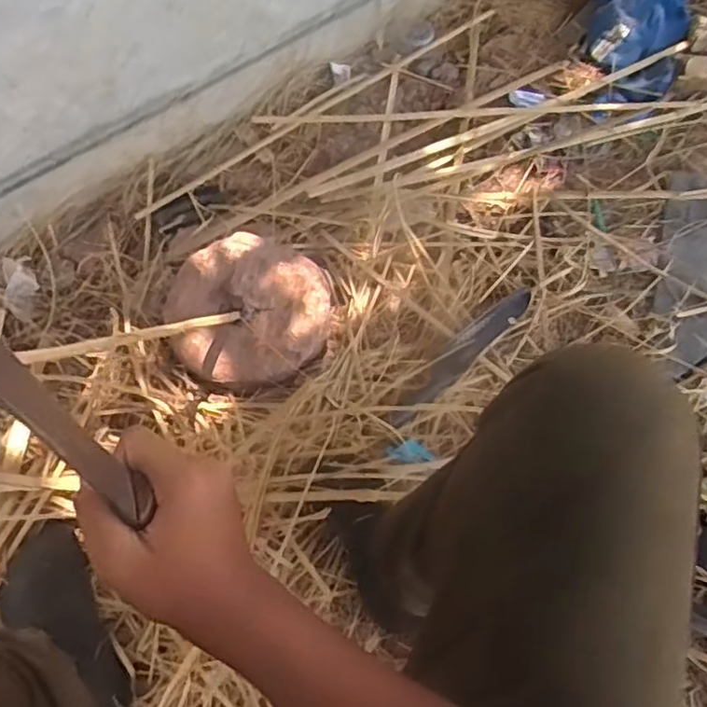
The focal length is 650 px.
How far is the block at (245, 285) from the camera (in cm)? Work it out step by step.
Edges: (161, 311), (334, 311)
Physical span ≈ 23.3 cm
Span in pixels = 334 − 161 = 173 px
Distance = focal length × physical span / span in pixels = 650 × 23.3 / 173 = 87.5 cm
